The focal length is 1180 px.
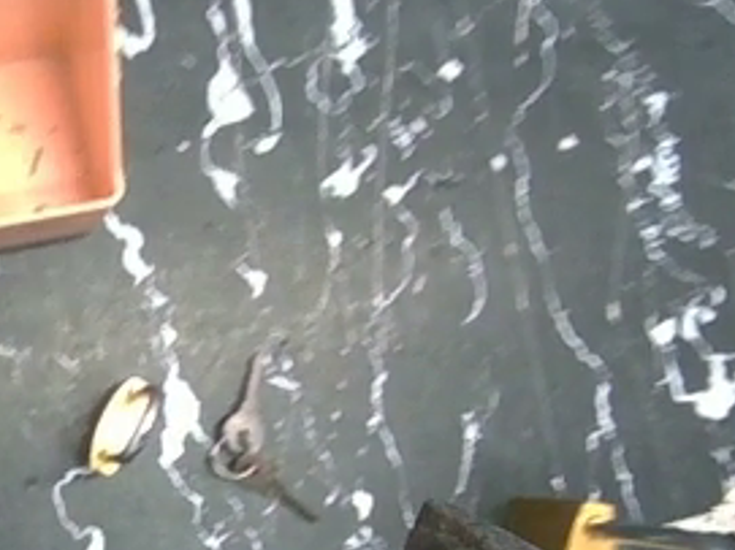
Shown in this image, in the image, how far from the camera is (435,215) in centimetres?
42.4

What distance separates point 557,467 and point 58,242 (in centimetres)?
18.7

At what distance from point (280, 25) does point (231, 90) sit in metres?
0.03

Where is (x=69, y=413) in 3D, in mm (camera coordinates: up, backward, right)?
(-45, -371, -96)

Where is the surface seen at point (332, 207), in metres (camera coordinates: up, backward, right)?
(0.023, -0.411, -0.013)

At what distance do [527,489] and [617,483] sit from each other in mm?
32

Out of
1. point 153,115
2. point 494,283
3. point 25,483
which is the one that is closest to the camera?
point 25,483

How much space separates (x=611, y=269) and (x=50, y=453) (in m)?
0.21

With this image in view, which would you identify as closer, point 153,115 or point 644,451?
point 153,115

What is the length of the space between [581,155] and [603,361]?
0.238 ft

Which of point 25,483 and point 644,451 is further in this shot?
point 644,451

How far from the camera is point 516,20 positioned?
0.45 meters

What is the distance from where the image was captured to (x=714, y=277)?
0.46m

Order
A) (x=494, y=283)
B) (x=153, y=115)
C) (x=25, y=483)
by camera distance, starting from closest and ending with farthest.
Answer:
(x=25, y=483) < (x=153, y=115) < (x=494, y=283)

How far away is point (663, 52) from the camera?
46.2 cm

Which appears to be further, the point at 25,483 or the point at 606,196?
the point at 606,196

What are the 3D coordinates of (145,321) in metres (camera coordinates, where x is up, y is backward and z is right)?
(-0.015, -0.384, -0.073)

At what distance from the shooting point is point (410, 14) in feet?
1.42

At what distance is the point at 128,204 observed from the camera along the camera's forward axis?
38.8 cm

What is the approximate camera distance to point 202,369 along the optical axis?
0.39 m

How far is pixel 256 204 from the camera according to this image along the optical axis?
1.321 feet

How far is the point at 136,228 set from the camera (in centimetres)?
38.7

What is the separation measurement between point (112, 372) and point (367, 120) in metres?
0.12
